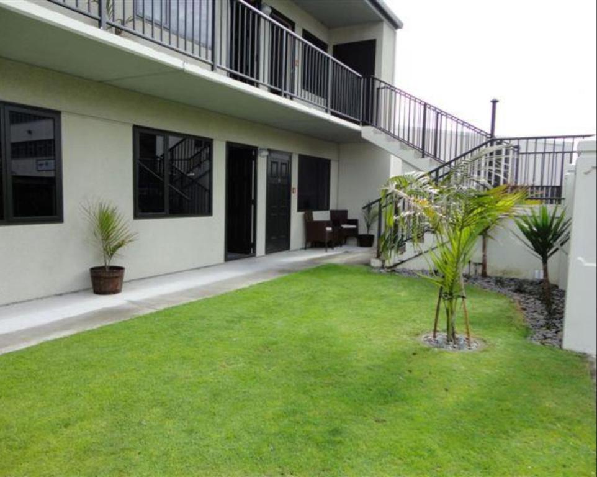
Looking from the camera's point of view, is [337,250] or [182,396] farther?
[337,250]

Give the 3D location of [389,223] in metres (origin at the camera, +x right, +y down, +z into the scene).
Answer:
(0.96, -0.15, 4.97)

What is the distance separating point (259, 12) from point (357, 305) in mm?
4827

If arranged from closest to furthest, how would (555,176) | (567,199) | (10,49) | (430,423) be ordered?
(430,423), (10,49), (567,199), (555,176)

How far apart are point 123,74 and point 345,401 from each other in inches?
203

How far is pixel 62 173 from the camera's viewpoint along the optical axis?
6.41 meters

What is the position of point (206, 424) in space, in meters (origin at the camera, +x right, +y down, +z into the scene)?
(-0.59, 1.20, 3.04)

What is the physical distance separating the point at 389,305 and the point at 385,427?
3343 mm

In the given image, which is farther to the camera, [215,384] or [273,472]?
[215,384]

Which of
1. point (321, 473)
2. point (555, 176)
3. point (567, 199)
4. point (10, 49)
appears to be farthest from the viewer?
point (555, 176)

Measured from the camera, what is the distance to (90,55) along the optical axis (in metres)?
5.45

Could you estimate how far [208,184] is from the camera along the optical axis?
9.11m

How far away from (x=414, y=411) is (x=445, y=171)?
22.3 ft

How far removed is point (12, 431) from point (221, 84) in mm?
5108

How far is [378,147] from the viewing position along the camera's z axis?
13156 millimetres

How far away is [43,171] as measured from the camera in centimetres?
620

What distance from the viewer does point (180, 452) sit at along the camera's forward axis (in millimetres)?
2721

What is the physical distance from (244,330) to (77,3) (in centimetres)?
393

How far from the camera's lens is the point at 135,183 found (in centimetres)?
756

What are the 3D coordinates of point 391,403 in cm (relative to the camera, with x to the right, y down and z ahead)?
(67, 118, 337)

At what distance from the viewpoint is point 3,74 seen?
18.4 feet

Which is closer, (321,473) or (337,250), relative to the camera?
(321,473)

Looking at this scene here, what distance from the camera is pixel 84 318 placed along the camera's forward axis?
541cm
